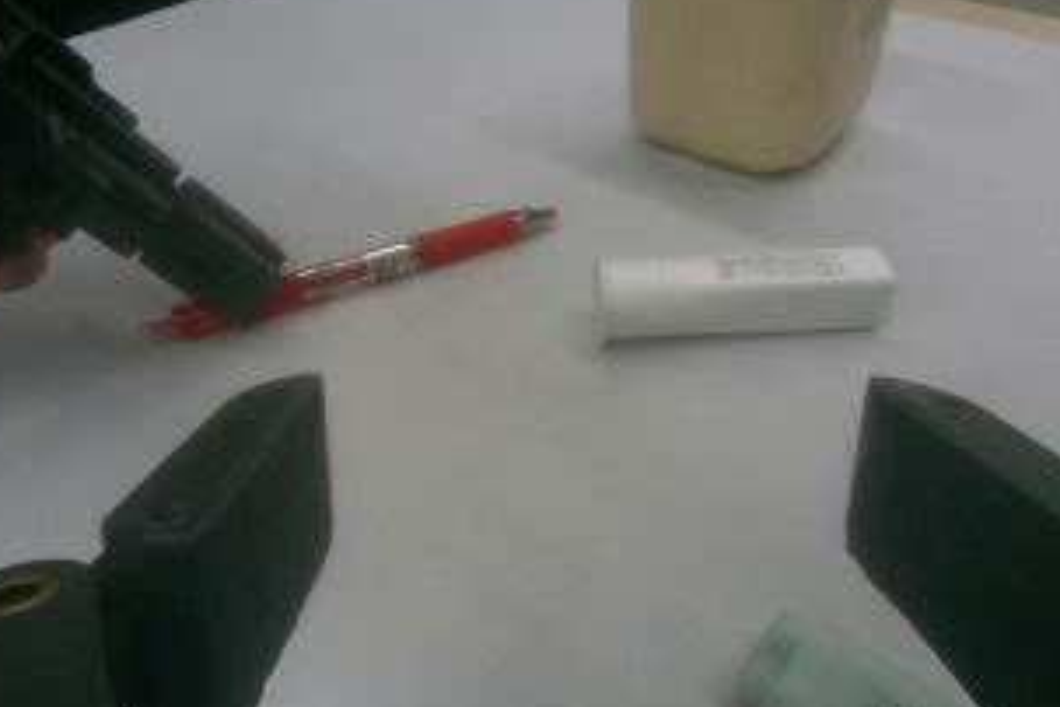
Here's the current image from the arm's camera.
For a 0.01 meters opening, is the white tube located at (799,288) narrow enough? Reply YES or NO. NO
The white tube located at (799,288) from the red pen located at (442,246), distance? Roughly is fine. About 0.12 meters.
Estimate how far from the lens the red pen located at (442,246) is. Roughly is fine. Roughly 0.27 meters from the viewpoint.
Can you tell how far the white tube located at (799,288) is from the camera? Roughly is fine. 0.23 meters from the camera.
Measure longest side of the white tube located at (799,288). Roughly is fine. That's around 0.09 meters.
